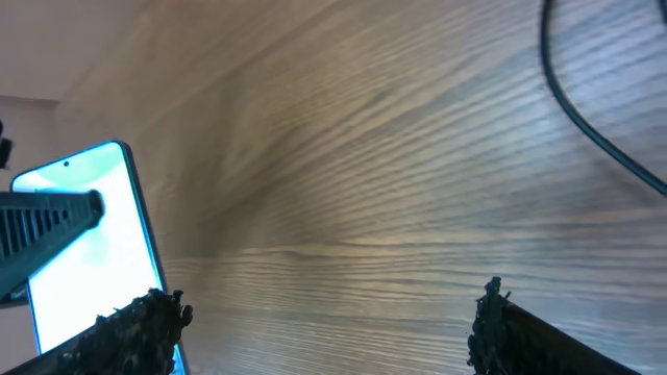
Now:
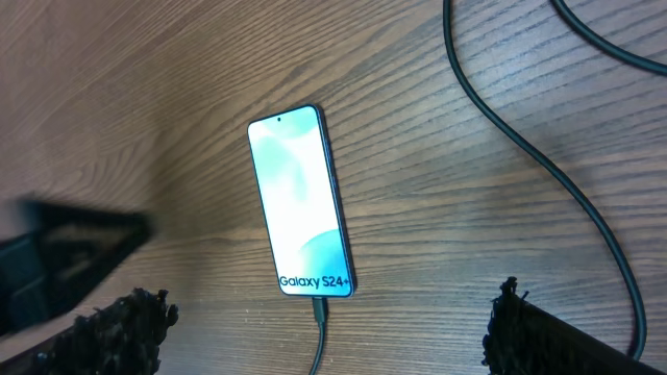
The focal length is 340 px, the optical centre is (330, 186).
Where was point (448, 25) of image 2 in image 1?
[545, 54]
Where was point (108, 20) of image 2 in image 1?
[203, 45]
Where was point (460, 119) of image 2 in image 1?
[552, 152]
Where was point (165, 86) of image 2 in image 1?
[249, 106]
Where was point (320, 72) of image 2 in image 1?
[403, 98]
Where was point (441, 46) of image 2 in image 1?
[535, 76]
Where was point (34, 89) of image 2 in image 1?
[135, 104]
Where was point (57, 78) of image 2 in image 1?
[155, 95]
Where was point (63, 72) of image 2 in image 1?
[160, 90]
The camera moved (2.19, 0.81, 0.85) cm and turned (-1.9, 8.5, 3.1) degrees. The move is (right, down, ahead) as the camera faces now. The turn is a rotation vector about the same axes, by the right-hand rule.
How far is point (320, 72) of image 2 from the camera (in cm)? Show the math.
Match in image 1: (403, 98)
Lens distortion: small
Without the rotation = (403, 98) rotated by (1.9, -8.5, -3.1) degrees = (347, 85)
Shift in x = 347 - 320 = 27 px
Pixels from centre = 347 - 330 = 17 px
Depth = (focal length × move right - pixels from centre × move ahead) / shift = (340 × 2.19 - 17 × 0.85) / 27 = (744.6 - 14.45) / 27 = 730.15 / 27 = 27.0 cm
